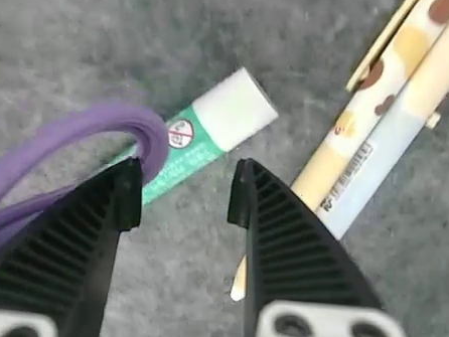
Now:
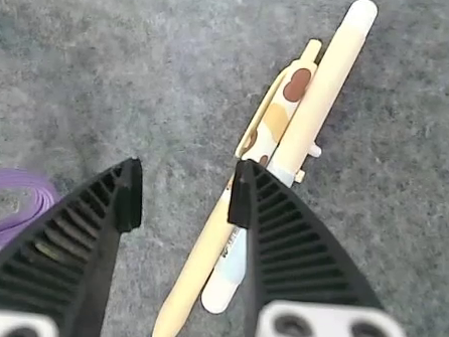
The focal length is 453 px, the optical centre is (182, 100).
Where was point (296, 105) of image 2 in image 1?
[442, 27]
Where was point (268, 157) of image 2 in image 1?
[393, 97]
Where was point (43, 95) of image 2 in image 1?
[88, 1]
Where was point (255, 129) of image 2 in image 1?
[377, 58]
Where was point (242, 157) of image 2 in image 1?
[355, 94]
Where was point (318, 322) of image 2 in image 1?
on the gripper
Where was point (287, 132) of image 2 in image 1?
[423, 64]
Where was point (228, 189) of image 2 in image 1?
[335, 131]
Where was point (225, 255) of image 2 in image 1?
[326, 205]
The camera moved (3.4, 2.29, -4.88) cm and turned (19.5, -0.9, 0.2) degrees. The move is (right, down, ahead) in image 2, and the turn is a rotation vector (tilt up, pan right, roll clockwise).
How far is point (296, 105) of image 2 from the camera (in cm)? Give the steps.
Match in image 1: (442, 27)
Lens distortion: small
With the camera's turn undone = (442, 27) rotated by (-19.5, 0.9, -0.2) degrees = (452, 182)
Shift in x = 452 - 296 = 156 px
Pixels from centre = 452 - 182 = 270 px
Depth = (focal length * move right - pixels from centre * move ahead) / shift = (453 * 3.4 - 270 * (-4.88)) / 156 = (1540.2 - (-1317.6)) / 156 = 2857.8 / 156 = 18.3 cm
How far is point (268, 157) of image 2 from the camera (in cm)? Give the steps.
Match in image 1: (393, 97)
Lens distortion: small
With the camera's turn undone = (393, 97) rotated by (-19.5, 0.9, -0.2) degrees = (415, 257)
Shift in x = 415 - 268 = 147 px
Pixels from centre = 415 - 182 = 233 px
Depth = (focal length * move right - pixels from centre * move ahead) / shift = (453 * 3.4 - 233 * (-4.88)) / 147 = (1540.2 - (-1137.04)) / 147 = 2677.24 / 147 = 18.2 cm
